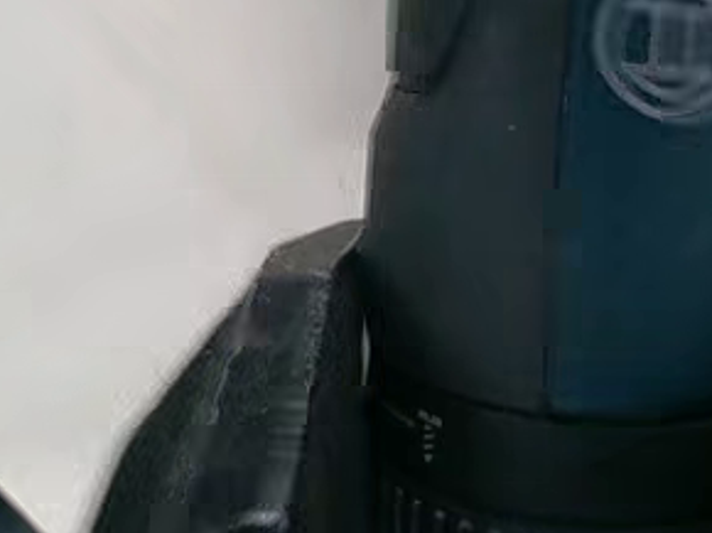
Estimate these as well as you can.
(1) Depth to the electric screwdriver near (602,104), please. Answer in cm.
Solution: 6.6cm or so.
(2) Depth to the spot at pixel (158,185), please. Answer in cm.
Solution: 12.6cm or so.
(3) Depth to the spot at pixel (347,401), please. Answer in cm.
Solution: 8.0cm or so.
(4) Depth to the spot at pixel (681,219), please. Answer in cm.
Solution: 6.8cm or so.
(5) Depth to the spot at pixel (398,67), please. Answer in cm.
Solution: 7.5cm or so.
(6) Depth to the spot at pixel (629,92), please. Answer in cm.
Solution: 6.5cm or so.
